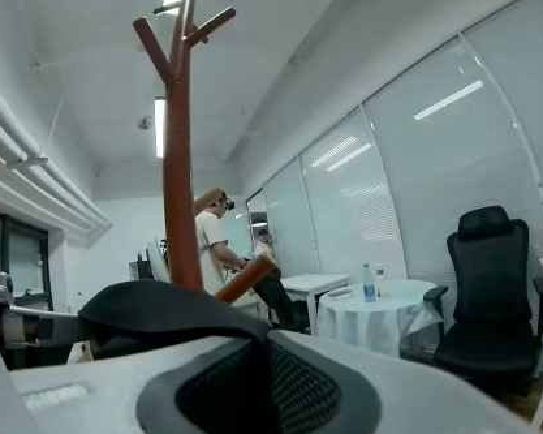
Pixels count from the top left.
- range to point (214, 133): 3.44m
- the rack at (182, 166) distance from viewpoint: 0.20m
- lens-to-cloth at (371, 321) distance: 0.87m
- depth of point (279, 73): 2.40m
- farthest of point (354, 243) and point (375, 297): point (354, 243)
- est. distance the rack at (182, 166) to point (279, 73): 2.92m
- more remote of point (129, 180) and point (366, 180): point (129, 180)
